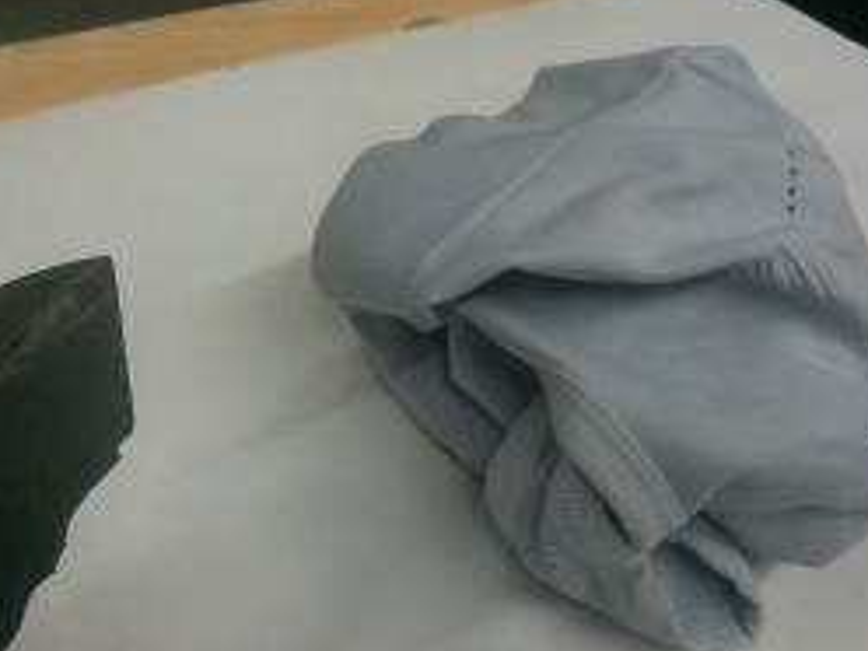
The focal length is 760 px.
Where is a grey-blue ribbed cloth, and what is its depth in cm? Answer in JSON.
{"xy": [603, 278], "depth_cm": 18.1}
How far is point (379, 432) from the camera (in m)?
0.24
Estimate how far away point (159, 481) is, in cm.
22.2
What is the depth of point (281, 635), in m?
0.20
